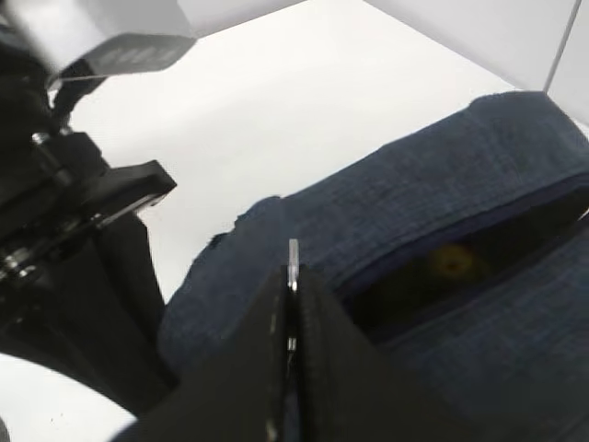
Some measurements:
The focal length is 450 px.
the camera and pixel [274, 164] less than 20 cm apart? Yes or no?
no
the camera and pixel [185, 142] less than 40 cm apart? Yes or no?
no
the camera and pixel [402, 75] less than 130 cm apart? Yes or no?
yes
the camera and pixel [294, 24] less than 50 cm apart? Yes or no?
no
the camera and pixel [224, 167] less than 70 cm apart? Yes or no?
yes
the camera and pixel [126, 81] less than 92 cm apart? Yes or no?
yes
